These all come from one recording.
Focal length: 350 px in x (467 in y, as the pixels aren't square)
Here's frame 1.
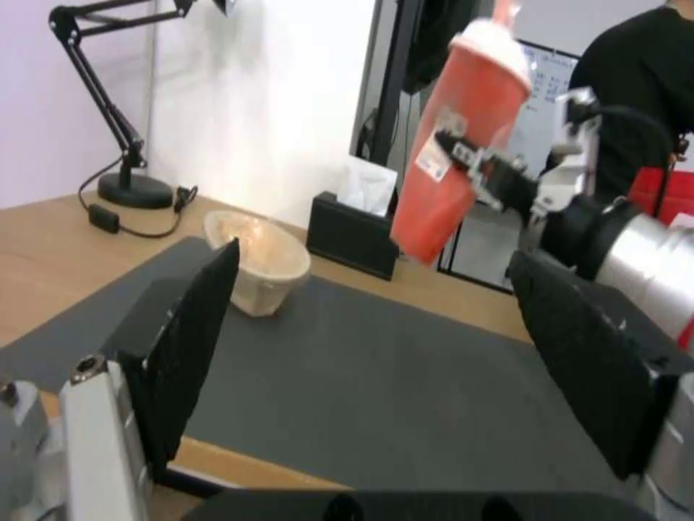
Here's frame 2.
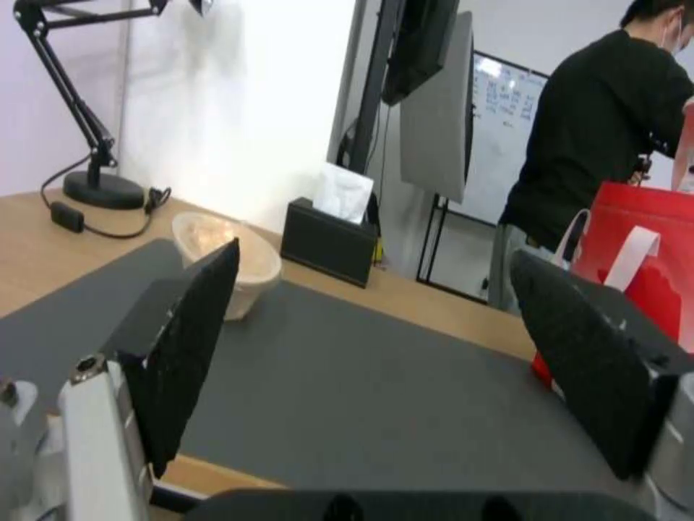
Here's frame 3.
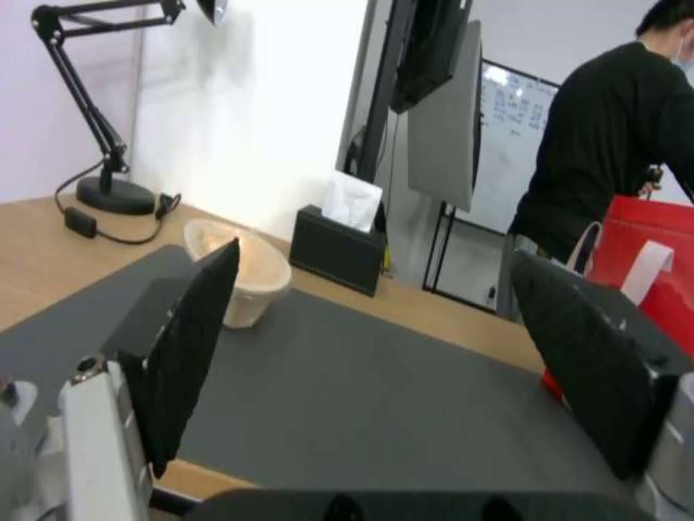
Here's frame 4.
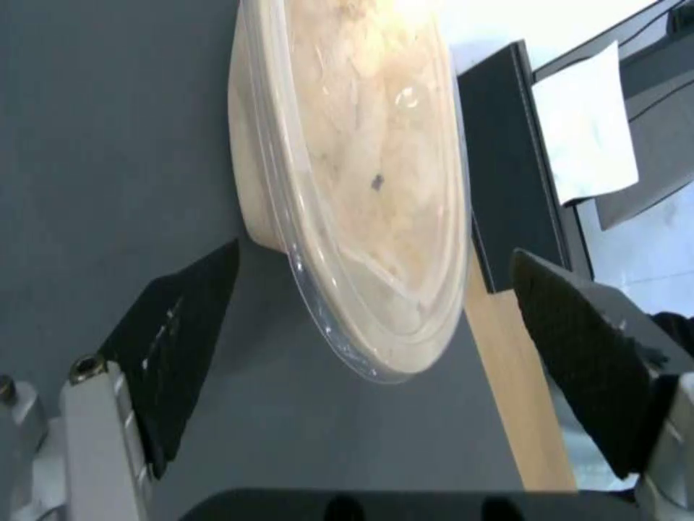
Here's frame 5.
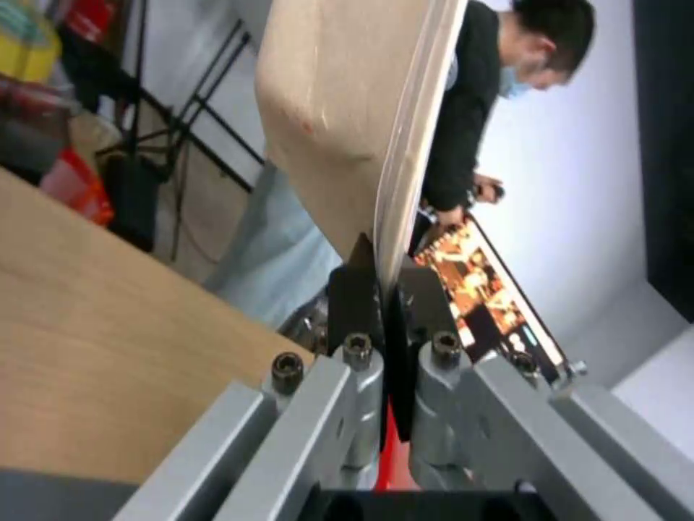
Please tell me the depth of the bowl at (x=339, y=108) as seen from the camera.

Roughly 14.8 cm

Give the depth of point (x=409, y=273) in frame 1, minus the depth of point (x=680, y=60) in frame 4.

34.6 cm

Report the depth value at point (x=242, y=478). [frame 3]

Roughly 29.2 cm

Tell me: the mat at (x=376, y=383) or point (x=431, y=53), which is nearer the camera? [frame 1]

The mat at (x=376, y=383)

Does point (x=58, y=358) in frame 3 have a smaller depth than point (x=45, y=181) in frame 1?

Yes

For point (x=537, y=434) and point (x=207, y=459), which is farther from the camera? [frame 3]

Point (x=537, y=434)

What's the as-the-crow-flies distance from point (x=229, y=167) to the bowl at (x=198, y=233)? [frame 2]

Roughly 38.1 cm

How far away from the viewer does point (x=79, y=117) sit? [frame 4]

Roughly 10.5 cm

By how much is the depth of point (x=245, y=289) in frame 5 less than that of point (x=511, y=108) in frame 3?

158.3 cm

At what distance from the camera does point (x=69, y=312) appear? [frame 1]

Roughly 37.7 cm

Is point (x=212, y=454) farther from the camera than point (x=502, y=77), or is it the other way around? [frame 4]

Point (x=502, y=77)

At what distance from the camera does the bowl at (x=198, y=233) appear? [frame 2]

Roughly 54.9 cm

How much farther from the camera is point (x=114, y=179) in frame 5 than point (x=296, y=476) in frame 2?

133.5 cm

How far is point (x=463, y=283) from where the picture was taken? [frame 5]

Roughly 158.7 cm

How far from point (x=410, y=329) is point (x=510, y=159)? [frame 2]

Roughly 247.4 cm

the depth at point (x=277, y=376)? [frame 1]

Roughly 39.3 cm

